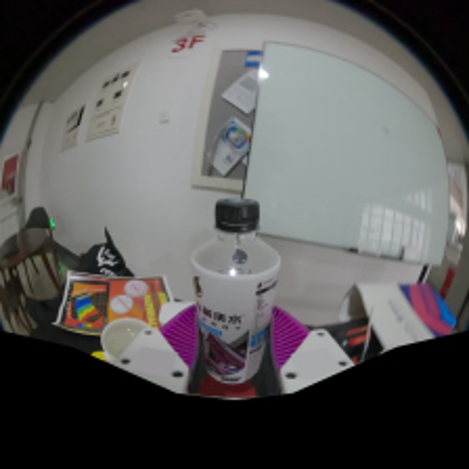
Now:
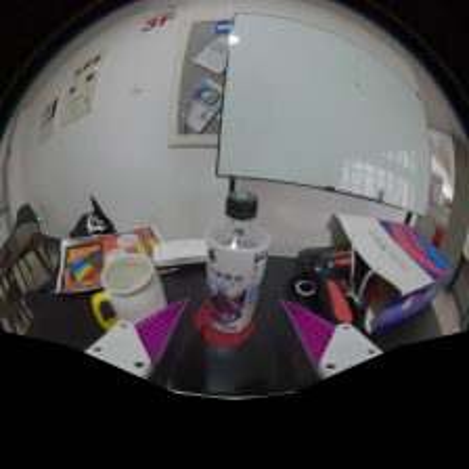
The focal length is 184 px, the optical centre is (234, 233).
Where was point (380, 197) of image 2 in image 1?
[401, 254]
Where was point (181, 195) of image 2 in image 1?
[199, 238]
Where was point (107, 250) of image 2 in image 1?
[113, 294]
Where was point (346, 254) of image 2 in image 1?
[362, 331]
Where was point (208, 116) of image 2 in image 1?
[234, 159]
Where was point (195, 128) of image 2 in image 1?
[220, 171]
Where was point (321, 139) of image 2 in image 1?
[348, 195]
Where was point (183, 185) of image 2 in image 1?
[202, 228]
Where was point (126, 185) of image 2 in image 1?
[145, 218]
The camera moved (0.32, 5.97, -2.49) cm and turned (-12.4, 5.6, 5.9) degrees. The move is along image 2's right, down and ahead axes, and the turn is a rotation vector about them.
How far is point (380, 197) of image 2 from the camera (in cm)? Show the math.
Match in image 1: (401, 254)
Lens distortion: too large to triangulate
Depth ≈ 58.5 cm
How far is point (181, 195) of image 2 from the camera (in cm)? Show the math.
Match in image 1: (199, 238)
Lens distortion: small
Corrected for the turn = (199, 238) rotated by (12.4, -5.6, -5.9) degrees = (178, 202)
Parallax in y = 202 − 195 = 7 px, too small to triangulate
Depth ≈ 112.1 cm
